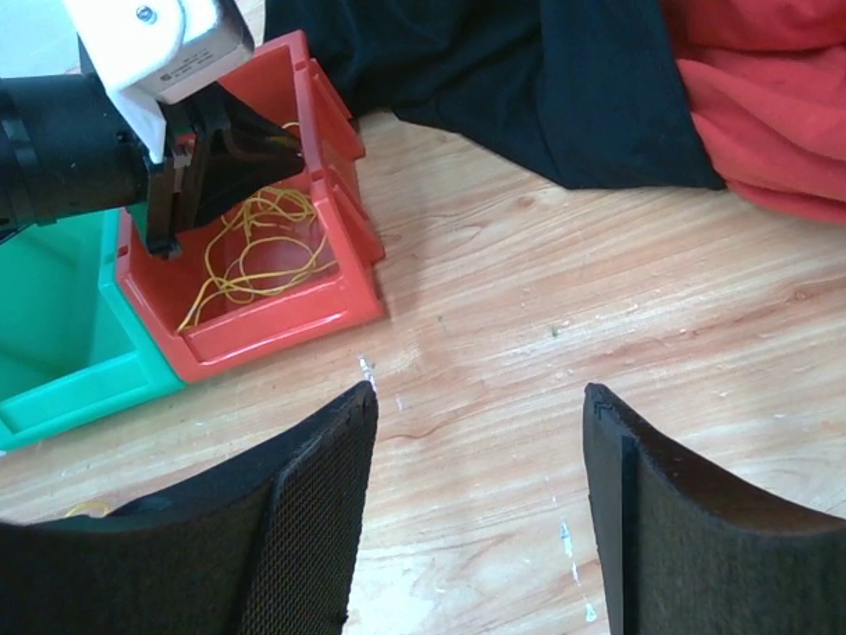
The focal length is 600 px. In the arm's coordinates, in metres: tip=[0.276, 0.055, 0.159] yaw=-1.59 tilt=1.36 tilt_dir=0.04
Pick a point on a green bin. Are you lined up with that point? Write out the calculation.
Green bin: pixel (41, 357)
Where the gripper would land if it went straight down: (577, 509)
Gap right in the picture: about -0.332 m
Gap up in the picture: about 0.103 m
Picture right, in the arm's axes = (cos(yaw), sin(yaw)) = (cos(-1.59), sin(-1.59)) = (-0.019, -1.000)
Picture up, in the arm's axes = (-sin(yaw), cos(yaw)) = (1.000, -0.019)
Move = gap right * picture right + gap up * picture up = -0.332 * (-0.019, -1.000) + 0.103 * (1.000, -0.019) = (0.109, 0.330) m
Goal = tip + move = (0.276, 0.055) + (0.109, 0.330) = (0.385, 0.385) m
Distance to move = sqrt(0.109^2 + 0.330^2) = 0.348 m
Lined up (within 0.02 m)? 0.348 >= 0.02, so no
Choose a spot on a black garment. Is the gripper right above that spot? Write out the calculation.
Black garment: pixel (521, 68)
Where the gripper would land if it went straight down: (577, 509)
Gap right in the picture: about -0.018 m
Gap up in the picture: about 0.278 m
Picture right, in the arm's axes = (cos(yaw), sin(yaw)) = (cos(-1.59), sin(-1.59)) = (-0.019, -1.000)
Picture up, in the arm's axes = (-sin(yaw), cos(yaw)) = (1.000, -0.019)
Move = gap right * picture right + gap up * picture up = -0.018 * (-0.019, -1.000) + 0.278 * (1.000, -0.019) = (0.278, 0.013) m
Goal = tip + move = (0.276, 0.055) + (0.278, 0.013) = (0.554, 0.068) m
Distance to move = sqrt(0.278^2 + 0.013^2) = 0.278 m
Lined up (within 0.02 m)? 0.278 >= 0.02, so no
